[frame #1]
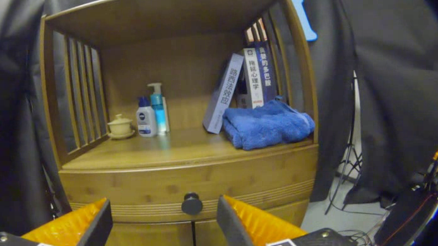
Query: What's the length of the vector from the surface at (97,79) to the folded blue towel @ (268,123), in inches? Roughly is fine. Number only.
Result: 22
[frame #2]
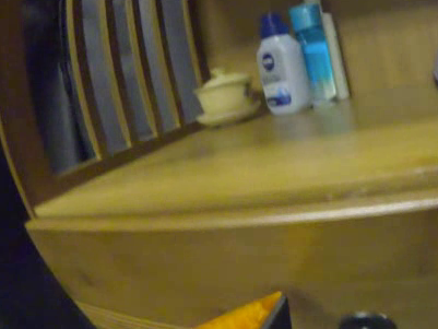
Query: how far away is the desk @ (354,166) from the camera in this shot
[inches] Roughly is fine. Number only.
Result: 6
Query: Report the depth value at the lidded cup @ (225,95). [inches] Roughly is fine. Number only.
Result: 17
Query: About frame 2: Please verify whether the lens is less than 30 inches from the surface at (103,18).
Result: Yes.
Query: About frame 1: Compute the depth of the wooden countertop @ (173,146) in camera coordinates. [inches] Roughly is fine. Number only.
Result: 18
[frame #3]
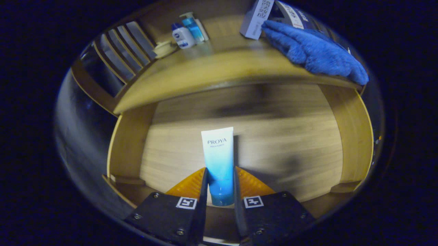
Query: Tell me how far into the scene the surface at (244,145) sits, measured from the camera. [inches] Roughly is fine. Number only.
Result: 8
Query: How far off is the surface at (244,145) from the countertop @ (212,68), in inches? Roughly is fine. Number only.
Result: 6
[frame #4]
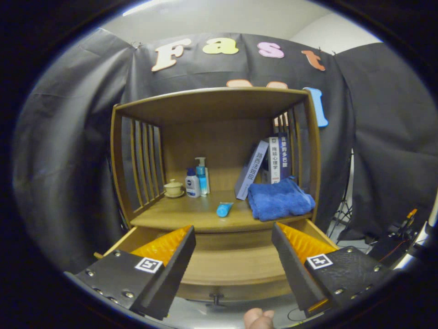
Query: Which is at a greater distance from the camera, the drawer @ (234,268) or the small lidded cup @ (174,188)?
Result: small lidded cup
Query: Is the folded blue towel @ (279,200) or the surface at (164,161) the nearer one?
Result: folded blue towel @ (279,200)
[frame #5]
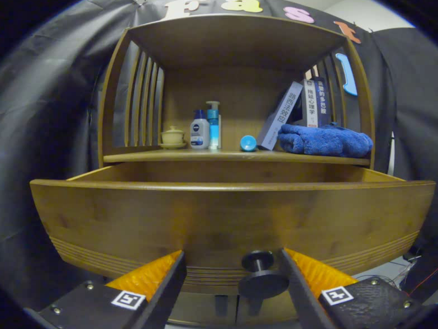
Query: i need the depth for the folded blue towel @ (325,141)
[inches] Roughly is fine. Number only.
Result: 11
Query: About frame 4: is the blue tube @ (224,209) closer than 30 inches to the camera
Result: Yes.
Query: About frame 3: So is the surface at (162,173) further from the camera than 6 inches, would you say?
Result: Yes.
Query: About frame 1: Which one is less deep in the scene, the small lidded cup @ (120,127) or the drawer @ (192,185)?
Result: drawer
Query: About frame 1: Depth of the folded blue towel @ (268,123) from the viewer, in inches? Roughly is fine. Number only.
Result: 15
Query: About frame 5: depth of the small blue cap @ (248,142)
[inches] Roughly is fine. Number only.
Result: 14
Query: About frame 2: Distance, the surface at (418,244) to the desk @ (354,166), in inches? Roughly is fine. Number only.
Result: 2
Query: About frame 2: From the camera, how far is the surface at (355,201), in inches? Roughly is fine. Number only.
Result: 5
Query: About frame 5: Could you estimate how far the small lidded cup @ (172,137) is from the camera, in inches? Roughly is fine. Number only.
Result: 21
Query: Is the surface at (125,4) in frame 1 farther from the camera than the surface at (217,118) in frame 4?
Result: No.
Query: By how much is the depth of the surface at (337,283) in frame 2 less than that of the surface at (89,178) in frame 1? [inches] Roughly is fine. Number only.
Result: 7
